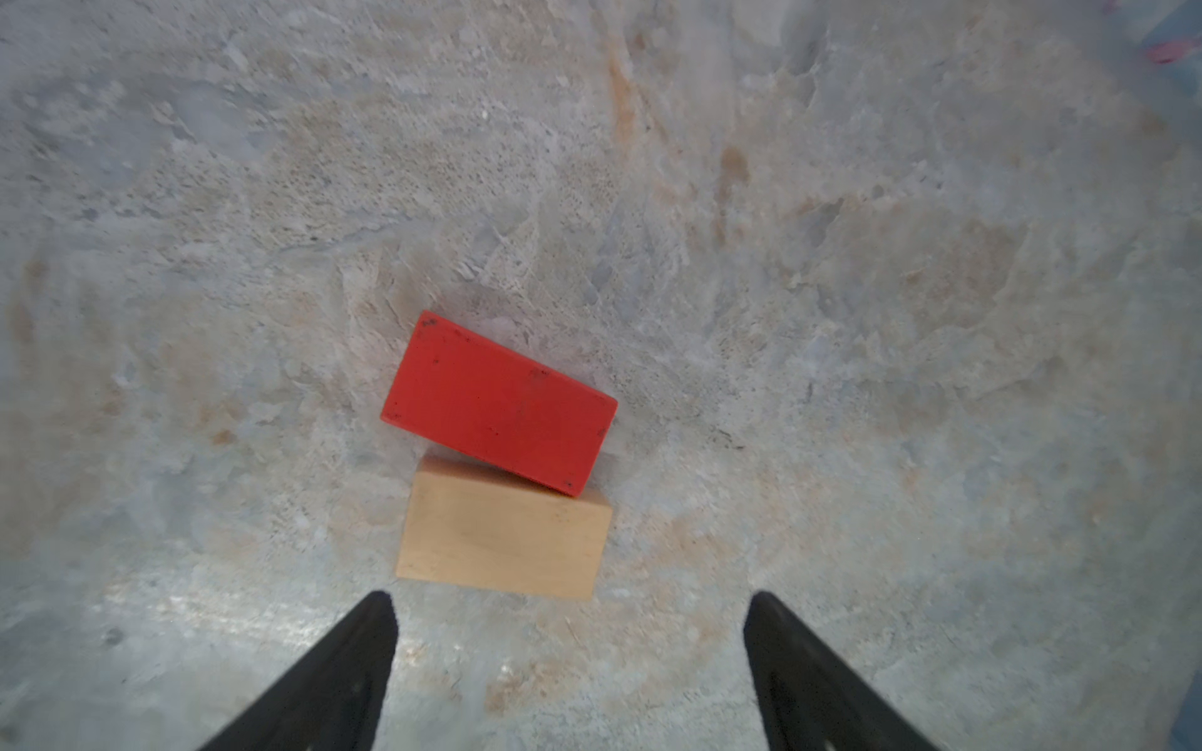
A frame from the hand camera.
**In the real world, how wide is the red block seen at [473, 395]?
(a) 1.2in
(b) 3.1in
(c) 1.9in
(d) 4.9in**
(a)

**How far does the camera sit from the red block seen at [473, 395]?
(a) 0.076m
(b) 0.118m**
(b)

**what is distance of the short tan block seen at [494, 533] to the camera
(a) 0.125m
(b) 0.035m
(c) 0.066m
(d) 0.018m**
(a)

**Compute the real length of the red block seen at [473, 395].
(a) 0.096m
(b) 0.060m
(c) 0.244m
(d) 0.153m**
(b)

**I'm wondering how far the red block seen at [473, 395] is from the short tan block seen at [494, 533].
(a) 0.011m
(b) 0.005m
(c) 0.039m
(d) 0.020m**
(c)

